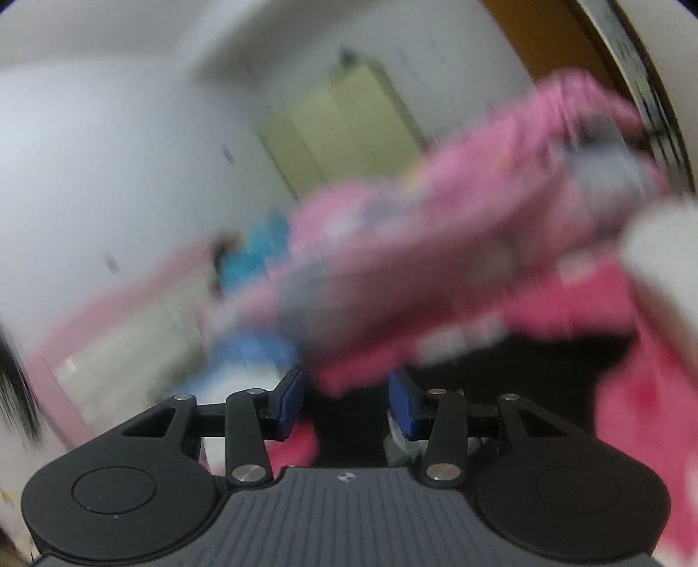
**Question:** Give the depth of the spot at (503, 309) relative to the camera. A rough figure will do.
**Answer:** 26 in

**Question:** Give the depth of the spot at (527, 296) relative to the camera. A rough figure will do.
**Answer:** 25 in

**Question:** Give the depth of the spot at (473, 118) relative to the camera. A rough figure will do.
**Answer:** 85 in

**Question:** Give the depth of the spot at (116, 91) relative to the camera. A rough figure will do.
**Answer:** 56 in

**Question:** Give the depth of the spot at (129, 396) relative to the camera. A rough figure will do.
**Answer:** 43 in

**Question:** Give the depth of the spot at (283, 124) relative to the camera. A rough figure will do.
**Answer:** 91 in

